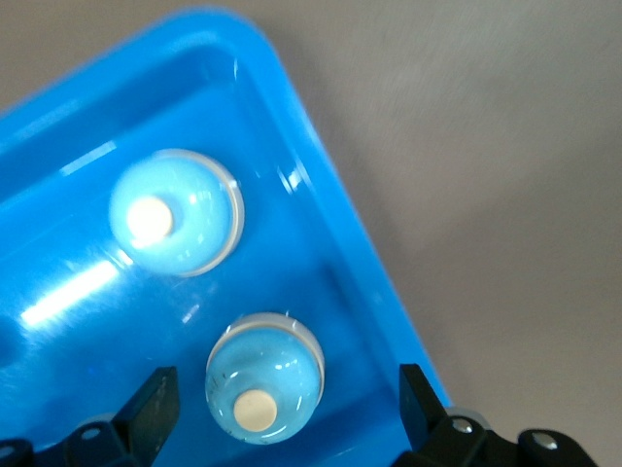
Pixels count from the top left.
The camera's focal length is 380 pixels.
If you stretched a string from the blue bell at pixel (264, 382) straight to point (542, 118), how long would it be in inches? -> 7.6
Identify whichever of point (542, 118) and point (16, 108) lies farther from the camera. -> point (542, 118)
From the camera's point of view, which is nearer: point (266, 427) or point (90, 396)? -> point (266, 427)
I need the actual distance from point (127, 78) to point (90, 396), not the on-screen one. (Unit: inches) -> 7.2
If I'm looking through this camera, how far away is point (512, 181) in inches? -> 7.9
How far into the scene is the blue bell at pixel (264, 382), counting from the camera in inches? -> 6.9
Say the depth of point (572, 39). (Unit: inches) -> 7.5
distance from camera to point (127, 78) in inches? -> 6.5
